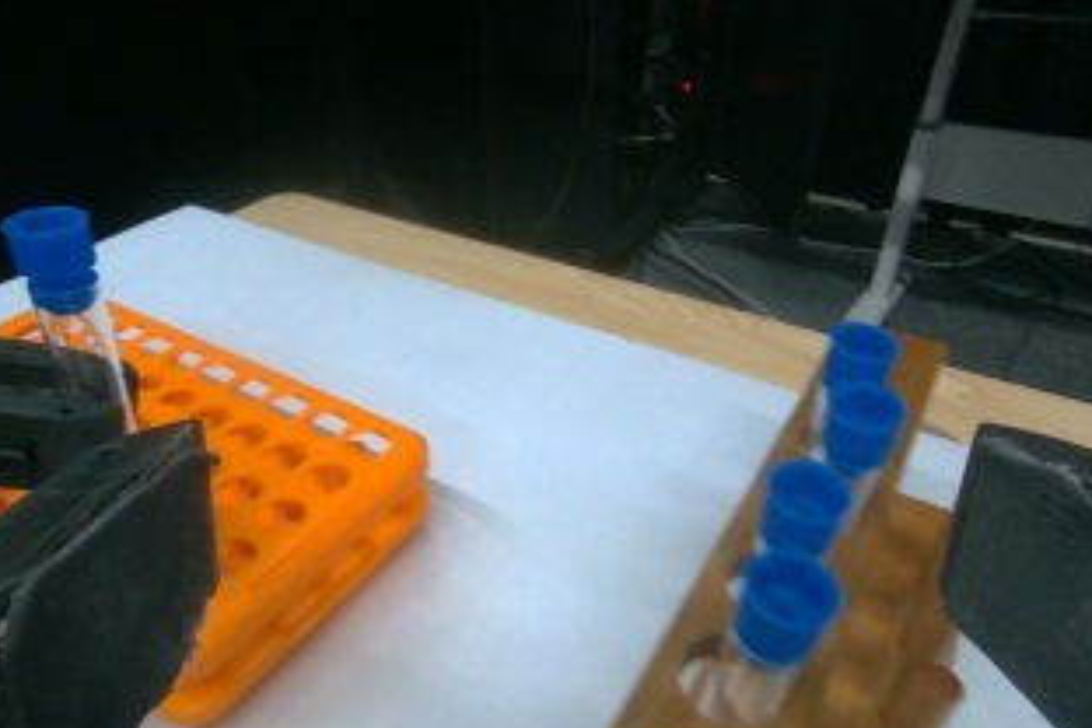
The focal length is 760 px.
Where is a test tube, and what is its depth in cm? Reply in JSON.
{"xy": [50, 243], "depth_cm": 15.4}
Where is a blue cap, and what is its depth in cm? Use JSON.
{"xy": [792, 593], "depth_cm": 13.6}
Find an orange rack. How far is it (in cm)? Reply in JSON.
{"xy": [323, 467], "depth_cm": 28.2}
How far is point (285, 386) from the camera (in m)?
0.32
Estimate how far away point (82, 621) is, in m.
0.06
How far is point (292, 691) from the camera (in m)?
0.26
